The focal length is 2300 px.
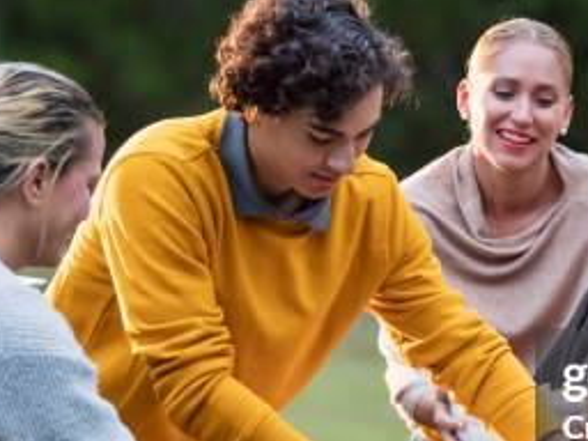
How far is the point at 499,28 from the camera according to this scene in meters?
5.45

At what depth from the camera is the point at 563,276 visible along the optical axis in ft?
17.6

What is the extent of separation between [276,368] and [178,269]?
1.29ft

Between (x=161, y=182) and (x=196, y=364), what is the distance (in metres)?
0.36

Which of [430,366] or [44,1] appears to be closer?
[430,366]

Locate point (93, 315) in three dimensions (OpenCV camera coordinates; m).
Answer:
(-0.39, 0.19, 4.50)

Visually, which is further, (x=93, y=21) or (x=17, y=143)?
(x=93, y=21)

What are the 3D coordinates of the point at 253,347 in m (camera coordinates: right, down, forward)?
(-0.08, 0.25, 4.52)

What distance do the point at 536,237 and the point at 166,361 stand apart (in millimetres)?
1418

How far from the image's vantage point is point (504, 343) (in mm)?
4796

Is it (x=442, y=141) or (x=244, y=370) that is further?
(x=442, y=141)

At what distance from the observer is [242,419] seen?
13.9ft

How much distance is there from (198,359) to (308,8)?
700mm

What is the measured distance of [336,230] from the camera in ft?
15.0

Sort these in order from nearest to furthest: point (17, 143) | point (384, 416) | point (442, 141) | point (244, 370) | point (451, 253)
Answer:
1. point (17, 143)
2. point (244, 370)
3. point (451, 253)
4. point (384, 416)
5. point (442, 141)

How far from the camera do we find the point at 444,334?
4.79m

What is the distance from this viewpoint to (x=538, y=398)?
4715 mm

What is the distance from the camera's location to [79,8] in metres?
34.4

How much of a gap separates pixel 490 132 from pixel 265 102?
3.65ft

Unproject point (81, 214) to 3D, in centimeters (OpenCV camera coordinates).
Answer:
(-35, -1, 381)

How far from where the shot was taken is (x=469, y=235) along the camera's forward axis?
17.8 ft

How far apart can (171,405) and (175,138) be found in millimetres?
524

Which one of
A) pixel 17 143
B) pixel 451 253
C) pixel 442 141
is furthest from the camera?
pixel 442 141
